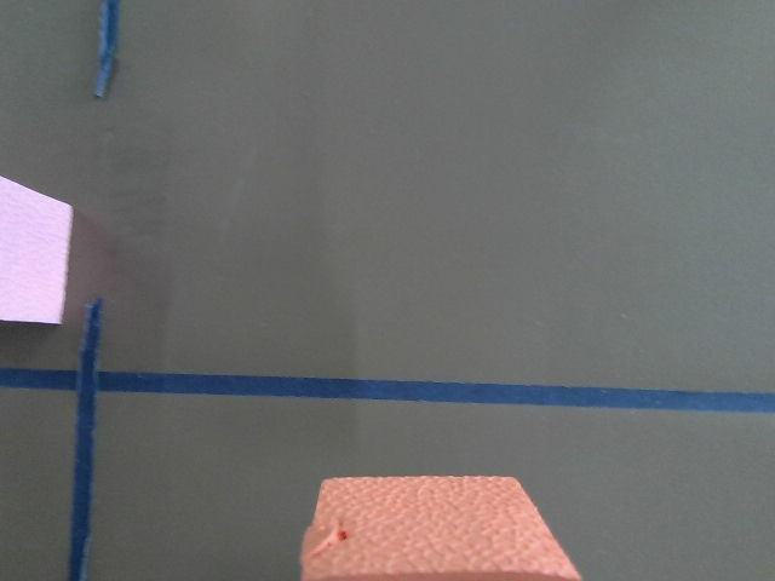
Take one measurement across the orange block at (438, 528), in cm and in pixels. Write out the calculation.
Actual size ≈ 4.8 cm
Edges: (308, 528), (549, 528)
Apparent size = 549 − 308 = 241 px
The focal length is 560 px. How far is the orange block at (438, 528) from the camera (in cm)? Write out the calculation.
Distance = focal length × actual size / apparent size = 560 × 4.8 / 241 = 11.2 cm
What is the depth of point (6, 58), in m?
0.28
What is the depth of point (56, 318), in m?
0.27
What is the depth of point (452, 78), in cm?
28.3
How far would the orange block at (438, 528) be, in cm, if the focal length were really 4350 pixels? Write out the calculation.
Distance = focal length × actual size / apparent size = 4350 × 4.8 / 241 = 86.6 cm
